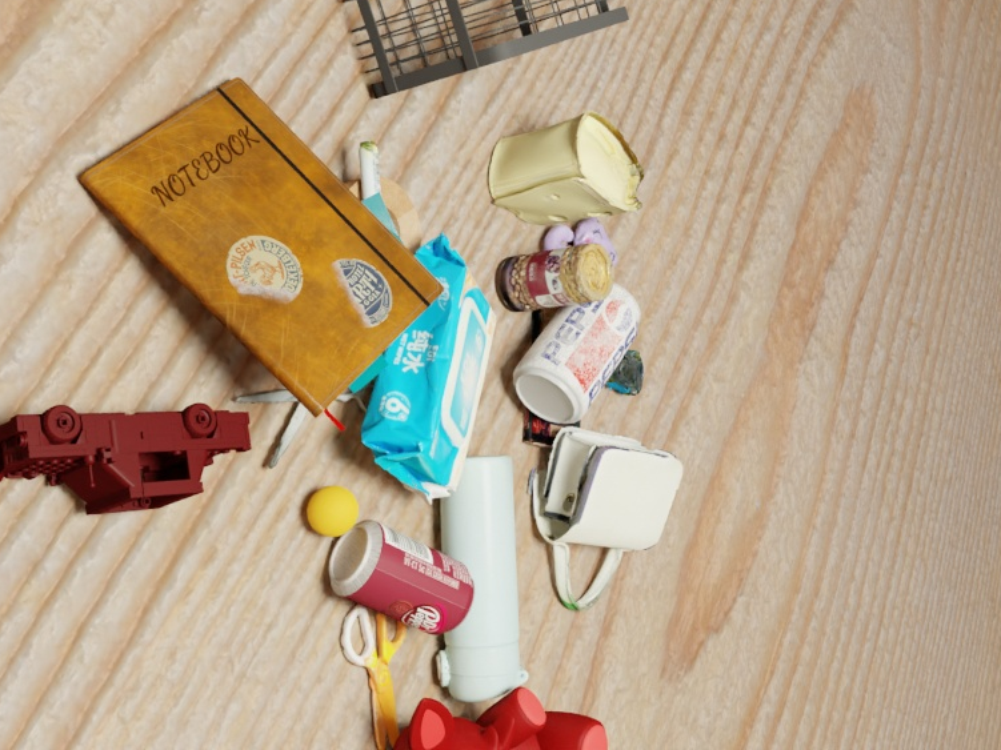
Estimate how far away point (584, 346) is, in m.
1.14
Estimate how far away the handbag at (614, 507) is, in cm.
121.3
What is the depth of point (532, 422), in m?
1.21
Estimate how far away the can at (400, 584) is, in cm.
99.2
